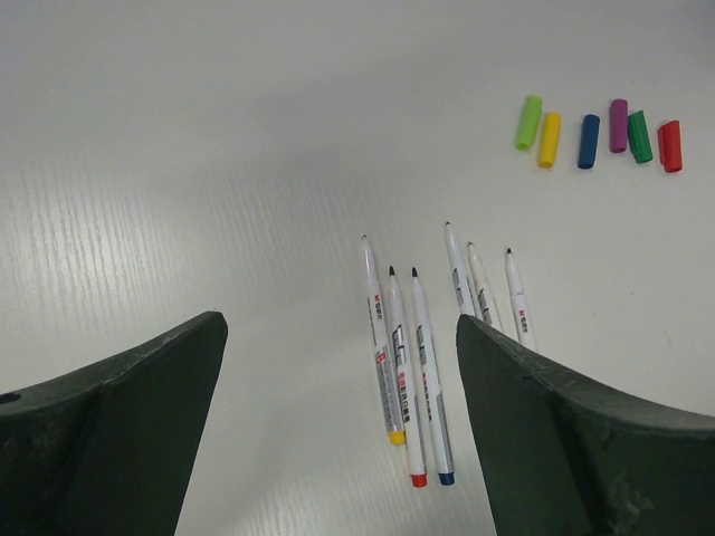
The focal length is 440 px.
depth to the spot at 337,68: 12.0 inches.
true distance the spot at 575,91 to the spot at 634,283: 6.2 inches.
distance from the spot at 572,192 to the spot at 165,95: 11.5 inches.
